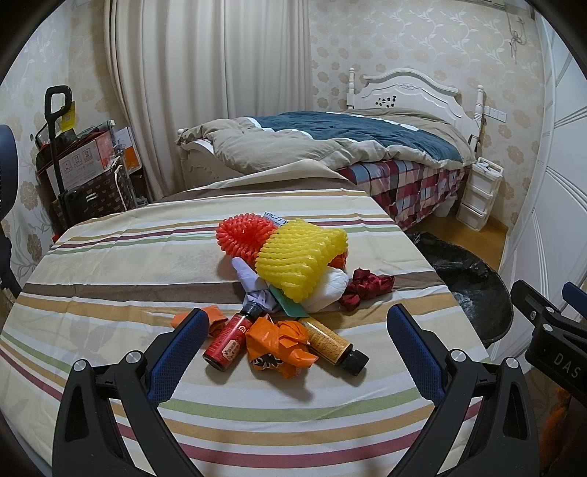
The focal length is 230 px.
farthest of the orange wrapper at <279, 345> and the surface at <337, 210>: the surface at <337, 210>
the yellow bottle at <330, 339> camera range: 17 cm
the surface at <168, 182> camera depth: 172 cm
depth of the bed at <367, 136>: 67 cm
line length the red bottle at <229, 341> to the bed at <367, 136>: 74 cm
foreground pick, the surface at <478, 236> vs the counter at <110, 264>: the counter at <110, 264>
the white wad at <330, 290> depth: 19 cm
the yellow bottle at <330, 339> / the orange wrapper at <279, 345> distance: 4 cm
